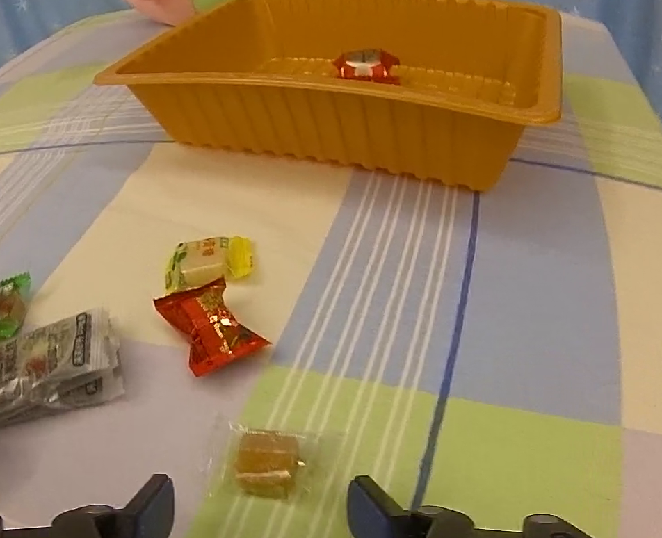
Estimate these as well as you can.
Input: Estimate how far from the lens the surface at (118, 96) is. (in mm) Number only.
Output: 443
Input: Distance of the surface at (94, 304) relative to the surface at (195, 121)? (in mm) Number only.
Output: 137
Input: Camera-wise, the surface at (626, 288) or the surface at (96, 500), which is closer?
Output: surface at (96, 500)
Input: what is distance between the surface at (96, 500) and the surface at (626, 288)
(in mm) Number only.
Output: 258
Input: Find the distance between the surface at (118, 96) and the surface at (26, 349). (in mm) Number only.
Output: 319
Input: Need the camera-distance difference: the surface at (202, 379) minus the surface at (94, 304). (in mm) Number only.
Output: -40
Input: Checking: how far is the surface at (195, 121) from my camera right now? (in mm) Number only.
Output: 318
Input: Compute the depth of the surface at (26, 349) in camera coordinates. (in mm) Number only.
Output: 201
